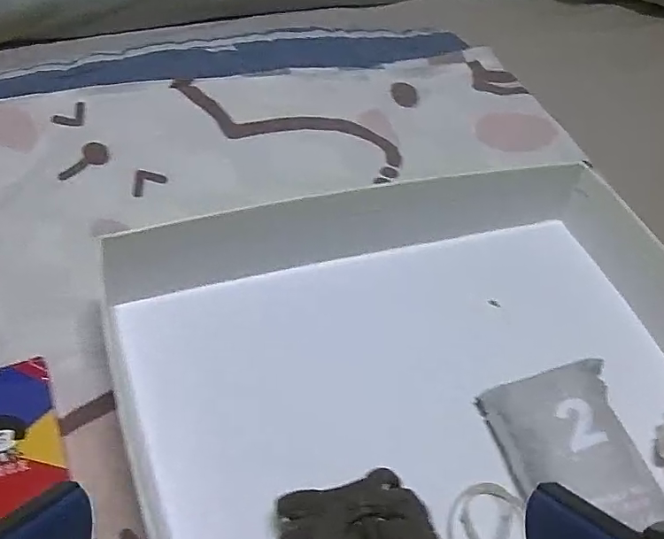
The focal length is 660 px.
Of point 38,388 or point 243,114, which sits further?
point 243,114

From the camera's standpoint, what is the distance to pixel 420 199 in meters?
0.393

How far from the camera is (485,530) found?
0.931 feet

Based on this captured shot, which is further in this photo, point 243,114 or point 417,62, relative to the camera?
point 417,62

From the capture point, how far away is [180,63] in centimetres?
51.0

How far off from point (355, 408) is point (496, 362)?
0.087 meters

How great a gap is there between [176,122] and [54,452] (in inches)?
10.22

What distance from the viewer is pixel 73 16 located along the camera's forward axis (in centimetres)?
56.9

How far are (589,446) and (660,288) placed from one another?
139 millimetres

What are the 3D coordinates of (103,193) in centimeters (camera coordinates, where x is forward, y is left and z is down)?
(40.7, 14.7, -5.1)

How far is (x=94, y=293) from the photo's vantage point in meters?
0.358

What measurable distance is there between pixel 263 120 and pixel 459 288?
0.625ft

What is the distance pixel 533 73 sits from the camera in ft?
2.079

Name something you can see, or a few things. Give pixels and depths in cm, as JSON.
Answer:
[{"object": "card", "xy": [5, 449], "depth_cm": 26.7}]

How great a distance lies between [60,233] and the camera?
0.381 m

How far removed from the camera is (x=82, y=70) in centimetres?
48.8

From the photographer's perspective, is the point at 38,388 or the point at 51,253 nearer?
the point at 38,388

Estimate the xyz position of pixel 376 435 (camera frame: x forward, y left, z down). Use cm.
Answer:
(31.5, -2.2, 8.1)
